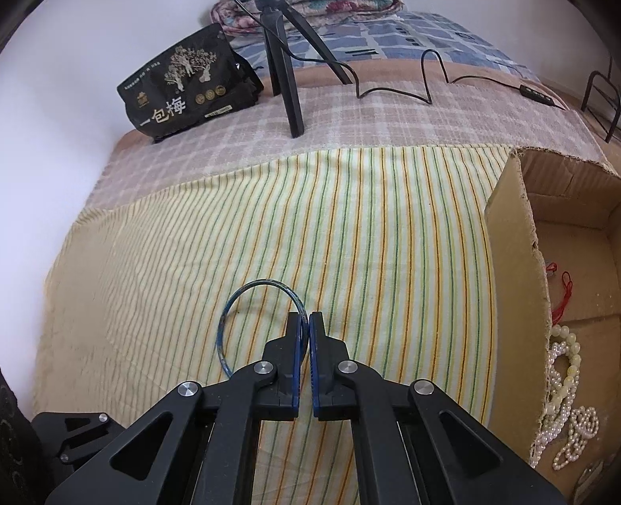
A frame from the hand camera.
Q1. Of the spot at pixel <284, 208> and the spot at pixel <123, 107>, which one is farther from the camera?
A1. The spot at pixel <123, 107>.

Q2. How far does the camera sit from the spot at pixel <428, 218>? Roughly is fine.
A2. 16 cm.

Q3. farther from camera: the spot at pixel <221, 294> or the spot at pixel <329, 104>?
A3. The spot at pixel <329, 104>.

